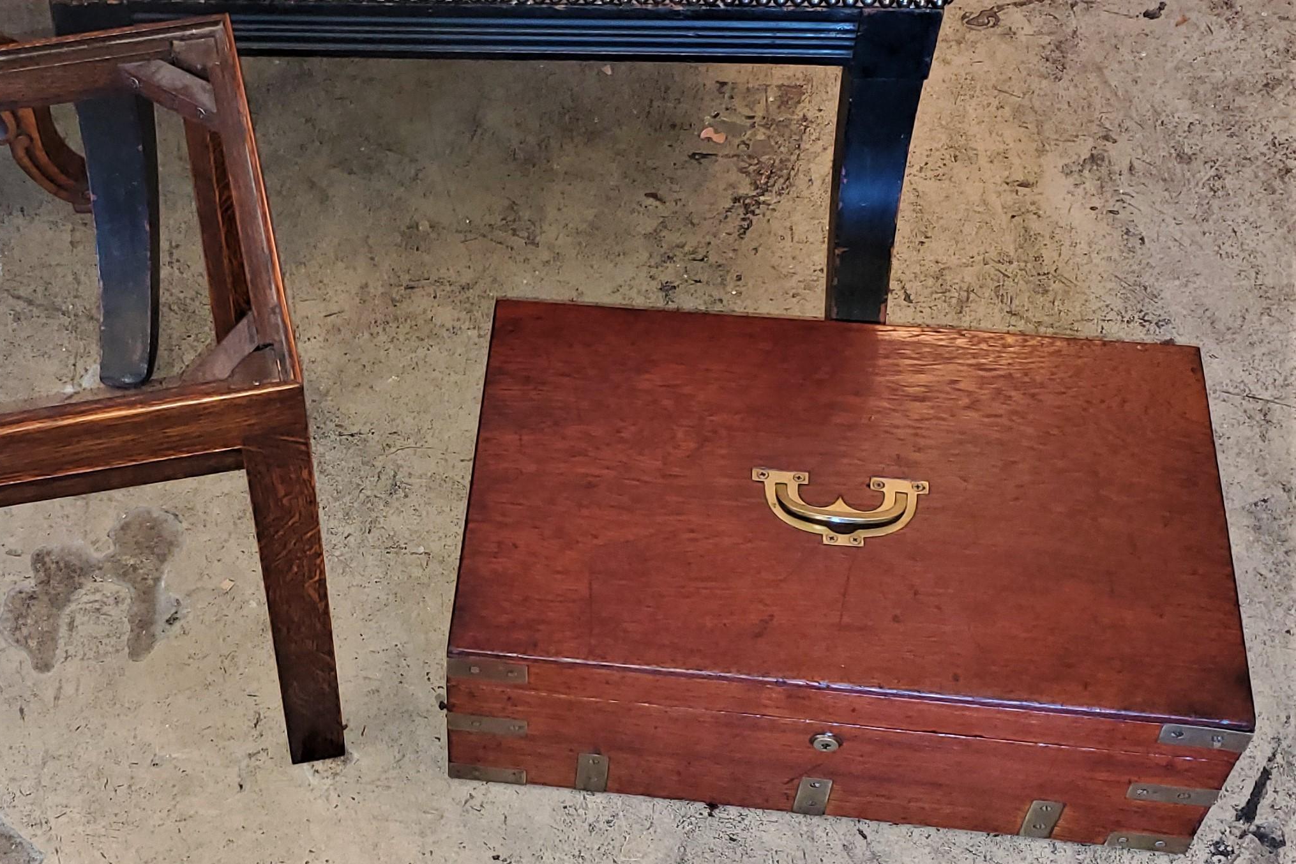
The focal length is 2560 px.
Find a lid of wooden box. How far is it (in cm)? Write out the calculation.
Pixel: (856, 406)
Edge pixels: (474, 465), (1226, 553)
Size in the image = √((1226 − 474)² + (553 − 465)²) = 757 px
Physical size ≈ 46.8 cm
Depth = focal length × physical size / size in the image = 2560 × 46.8 / 757 = 158.3 cm
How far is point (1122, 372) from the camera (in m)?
1.638
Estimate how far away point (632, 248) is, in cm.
199.0
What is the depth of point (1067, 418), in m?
1.615
